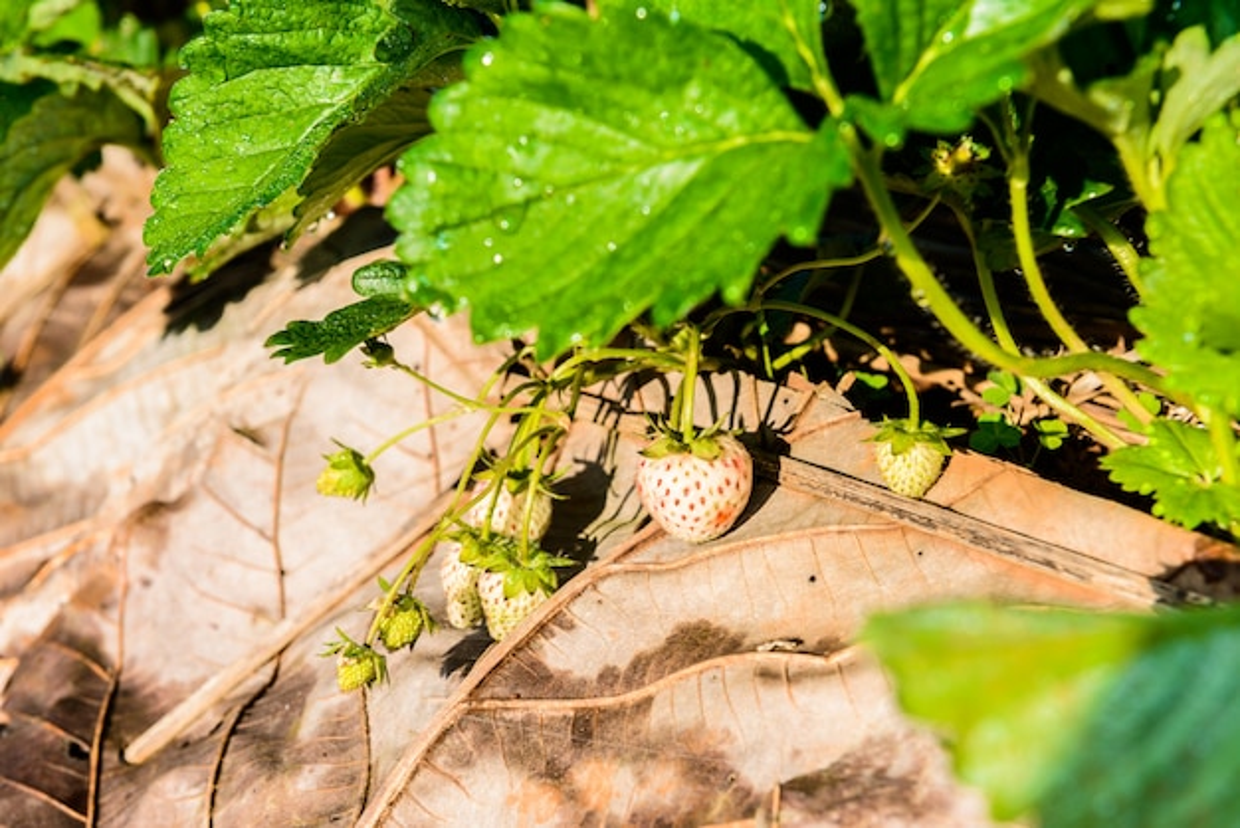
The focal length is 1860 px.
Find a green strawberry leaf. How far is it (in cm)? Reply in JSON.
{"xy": [341, 329], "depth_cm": 44.6}
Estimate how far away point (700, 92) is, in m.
0.364
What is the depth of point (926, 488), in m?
0.424
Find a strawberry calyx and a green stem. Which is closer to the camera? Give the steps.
Strawberry calyx: at (514, 563), depth ~ 44.4 cm
Green stem: at (951, 308), depth ~ 38.7 cm
Compare the depths: 38.7 < 44.4
Answer: green stem
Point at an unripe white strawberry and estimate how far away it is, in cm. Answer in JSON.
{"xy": [696, 484], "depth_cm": 42.5}
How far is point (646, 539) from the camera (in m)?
0.447
